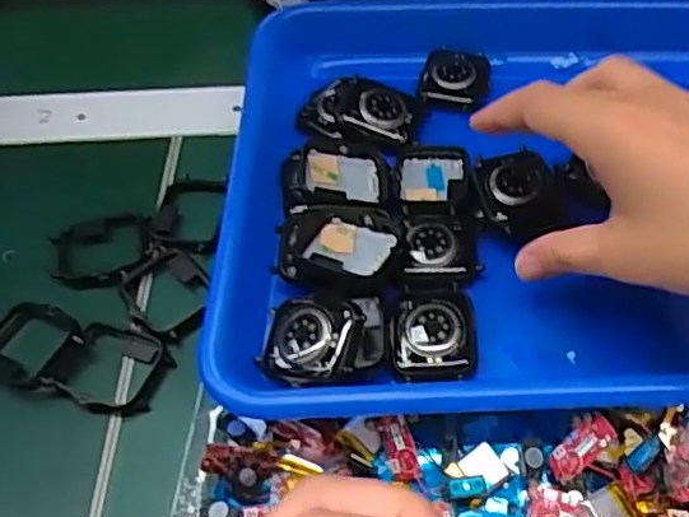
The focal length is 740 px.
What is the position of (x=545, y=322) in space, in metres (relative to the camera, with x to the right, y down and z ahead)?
(0.089, 0.028, 0.317)

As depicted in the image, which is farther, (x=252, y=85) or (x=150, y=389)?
(x=252, y=85)

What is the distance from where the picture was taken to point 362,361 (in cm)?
30.5

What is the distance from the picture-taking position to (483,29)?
0.411 metres

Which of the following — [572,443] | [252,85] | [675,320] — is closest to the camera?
[572,443]

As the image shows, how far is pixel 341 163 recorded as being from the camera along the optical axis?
36.3 cm

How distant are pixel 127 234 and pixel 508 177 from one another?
196 millimetres

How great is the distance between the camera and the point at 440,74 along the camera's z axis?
0.397m

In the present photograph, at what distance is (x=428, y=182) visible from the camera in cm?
36.2

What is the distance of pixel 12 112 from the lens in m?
0.450

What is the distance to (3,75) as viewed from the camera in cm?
139.8

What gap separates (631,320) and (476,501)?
0.104 m

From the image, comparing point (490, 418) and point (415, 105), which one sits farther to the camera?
point (415, 105)

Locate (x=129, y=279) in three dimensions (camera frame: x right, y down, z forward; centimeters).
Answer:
(-10.2, 1.0, 36.6)

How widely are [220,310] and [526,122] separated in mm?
147

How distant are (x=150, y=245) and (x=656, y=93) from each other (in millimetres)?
245

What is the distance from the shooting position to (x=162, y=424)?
34.1 centimetres

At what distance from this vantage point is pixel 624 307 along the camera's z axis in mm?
316

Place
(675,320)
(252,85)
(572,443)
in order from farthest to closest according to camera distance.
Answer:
(252,85) → (675,320) → (572,443)

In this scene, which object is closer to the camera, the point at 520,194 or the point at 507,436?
the point at 507,436

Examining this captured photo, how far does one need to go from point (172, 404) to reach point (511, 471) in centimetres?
15.6

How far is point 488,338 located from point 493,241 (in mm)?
50

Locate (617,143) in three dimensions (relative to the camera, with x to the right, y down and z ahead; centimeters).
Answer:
(9.6, -4.0, 24.9)
